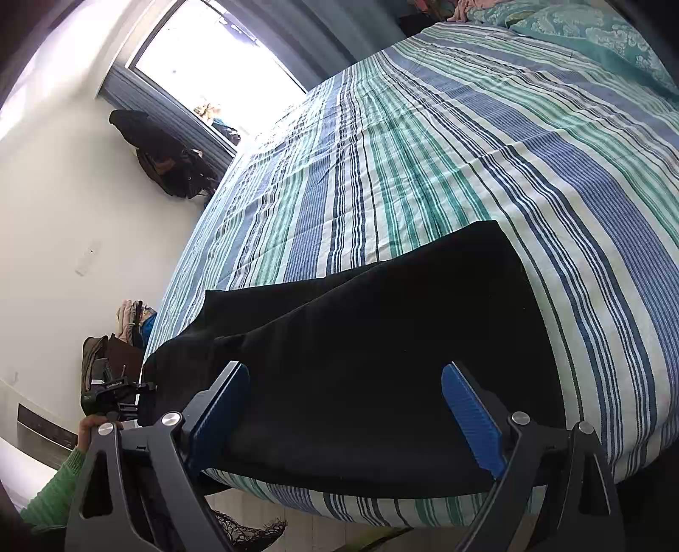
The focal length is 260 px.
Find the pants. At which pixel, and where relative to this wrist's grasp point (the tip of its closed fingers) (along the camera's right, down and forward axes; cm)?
[382, 319], offset (2.6, -1.7, 5.7)

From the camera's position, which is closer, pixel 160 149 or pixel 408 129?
pixel 408 129

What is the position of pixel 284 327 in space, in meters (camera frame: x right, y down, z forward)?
(-0.054, 0.032, 0.234)

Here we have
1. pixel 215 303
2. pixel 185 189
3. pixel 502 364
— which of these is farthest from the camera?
pixel 185 189

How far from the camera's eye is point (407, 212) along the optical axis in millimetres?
257

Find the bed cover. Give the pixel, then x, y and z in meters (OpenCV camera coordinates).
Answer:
(467, 148), at (0.151, -0.177, 0.261)

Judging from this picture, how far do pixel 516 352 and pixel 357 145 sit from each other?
437mm

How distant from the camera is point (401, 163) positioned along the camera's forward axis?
0.318m

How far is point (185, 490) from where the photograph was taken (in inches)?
1.47

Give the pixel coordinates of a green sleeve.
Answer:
(55,488)

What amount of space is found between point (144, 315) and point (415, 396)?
186.3 cm

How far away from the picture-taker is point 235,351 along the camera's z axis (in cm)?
26.7

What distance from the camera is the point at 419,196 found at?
26.0cm

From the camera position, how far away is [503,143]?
23.1cm

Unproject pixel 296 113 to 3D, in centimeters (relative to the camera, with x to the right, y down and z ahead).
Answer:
(-23.3, -86.9, 103.7)

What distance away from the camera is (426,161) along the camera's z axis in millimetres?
291

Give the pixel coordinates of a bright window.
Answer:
(203,55)

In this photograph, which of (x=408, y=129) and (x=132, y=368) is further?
(x=132, y=368)

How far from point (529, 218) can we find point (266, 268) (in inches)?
12.97

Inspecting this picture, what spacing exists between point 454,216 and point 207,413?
231mm

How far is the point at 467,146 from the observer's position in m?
0.262
